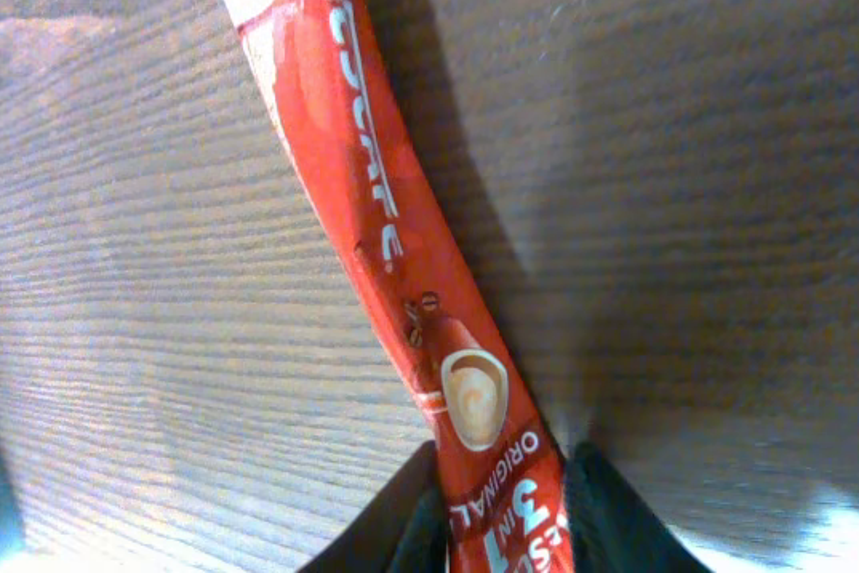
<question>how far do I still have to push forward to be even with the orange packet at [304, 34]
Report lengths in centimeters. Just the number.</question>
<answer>2.0</answer>
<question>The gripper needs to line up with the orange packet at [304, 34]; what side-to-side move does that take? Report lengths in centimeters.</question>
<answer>left: 3.1</answer>
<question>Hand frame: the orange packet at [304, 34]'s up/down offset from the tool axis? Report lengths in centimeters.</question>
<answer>up: 7.2</answer>
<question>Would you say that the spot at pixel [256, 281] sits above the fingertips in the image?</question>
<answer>yes</answer>
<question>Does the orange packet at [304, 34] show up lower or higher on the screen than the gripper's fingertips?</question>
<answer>higher</answer>
